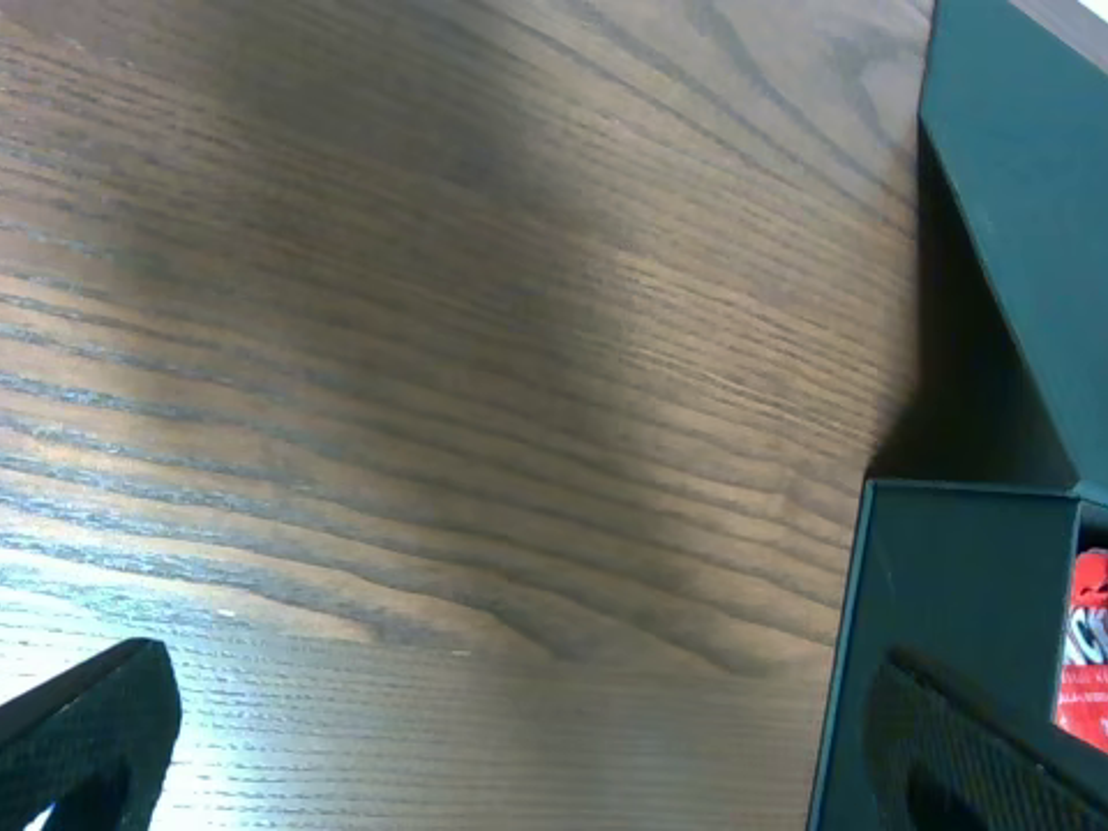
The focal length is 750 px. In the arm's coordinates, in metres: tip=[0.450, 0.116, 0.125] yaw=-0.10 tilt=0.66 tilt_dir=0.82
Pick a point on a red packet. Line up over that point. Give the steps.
Red packet: pixel (1099, 691)
Going straight down, the gripper lands at: (312, 554)
Offset right in the picture ≈ 0.289 m
Offset up in the picture ≈ -0.061 m
Picture right, in the arm's axes = (cos(yaw), sin(yaw)) = (cos(-0.10), sin(-0.10)) = (0.995, -0.100)
Picture up, in the arm's axes = (-sin(yaw), cos(yaw)) = (0.100, 0.995)
Move = offset right × picture right + offset up × picture up = 0.289 × (0.995, -0.100) + (-0.061) × (0.100, 0.995) = (0.281, -0.090) m
New position = tip + move = (0.450, 0.116) + (0.281, -0.090) = (0.731, 0.026) m
Length of the move = √(0.281² + (-0.090)²) = 0.295 m
Lined up before the move (within 0.02 m)? 0.295 ≥ 0.02, so no
